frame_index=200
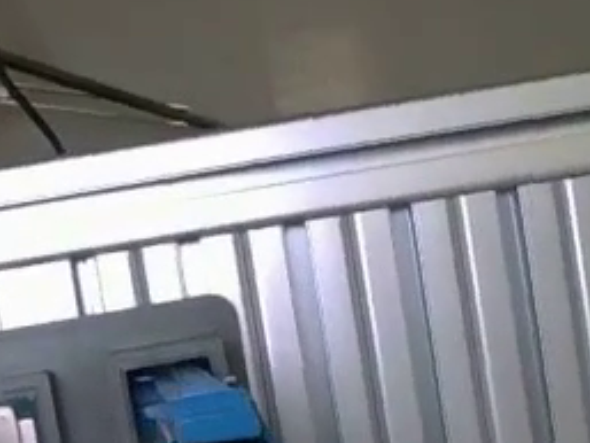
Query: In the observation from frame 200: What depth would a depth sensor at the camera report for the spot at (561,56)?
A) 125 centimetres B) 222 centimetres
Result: A
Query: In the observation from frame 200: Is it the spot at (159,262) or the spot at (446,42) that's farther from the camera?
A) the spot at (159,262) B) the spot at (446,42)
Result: B
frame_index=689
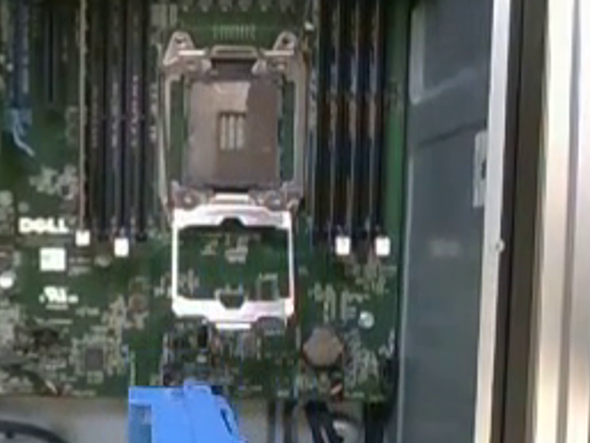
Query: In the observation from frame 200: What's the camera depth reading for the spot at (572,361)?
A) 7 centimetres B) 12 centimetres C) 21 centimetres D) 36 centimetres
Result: D
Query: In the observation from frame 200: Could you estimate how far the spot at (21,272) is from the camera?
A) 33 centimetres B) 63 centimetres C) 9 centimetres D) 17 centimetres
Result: A
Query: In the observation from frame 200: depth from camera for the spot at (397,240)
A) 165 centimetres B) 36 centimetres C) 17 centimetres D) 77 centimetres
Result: B
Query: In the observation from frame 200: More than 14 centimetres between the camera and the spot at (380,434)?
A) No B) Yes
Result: B
